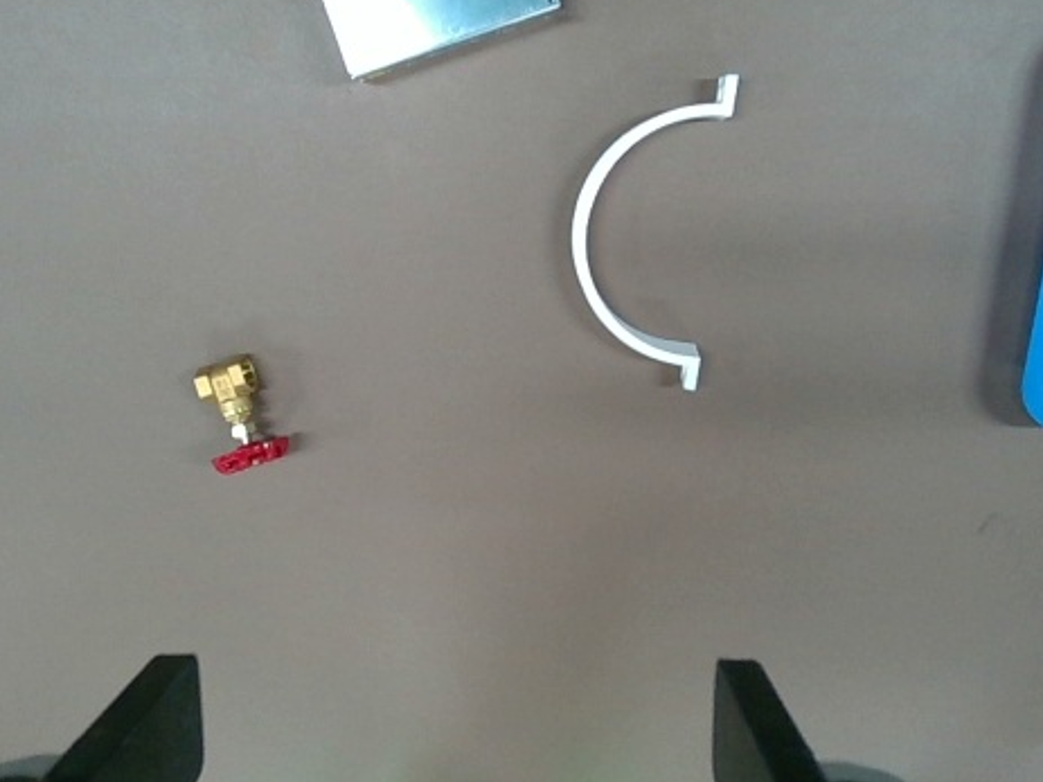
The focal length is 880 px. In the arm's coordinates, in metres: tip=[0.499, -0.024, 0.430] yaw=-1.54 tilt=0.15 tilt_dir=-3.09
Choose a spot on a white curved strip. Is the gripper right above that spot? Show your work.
White curved strip: pixel (681, 354)
Spot straight below the gripper: (493, 314)
Error right in the image: about 0.122 m
Error up in the image: about -0.026 m
Image right, in the arm's axes = (cos(yaw), sin(yaw)) = (cos(-1.54), sin(-1.54)) = (0.031, -1.000)
Image up, in the arm's axes = (-sin(yaw), cos(yaw)) = (1.000, 0.031)
Move = error right * image right + error up * image up = 0.122 * (0.031, -1.000) + (-0.026) * (1.000, 0.031) = (-0.022, -0.123) m
Target = tip + move = (0.499, -0.024) + (-0.022, -0.123) = (0.477, -0.147) m
Length of the move = sqrt((-0.022)^2 + (-0.123)^2) = 0.125 m
Lined up (within 0.02 m)? 0.125 >= 0.02, so no
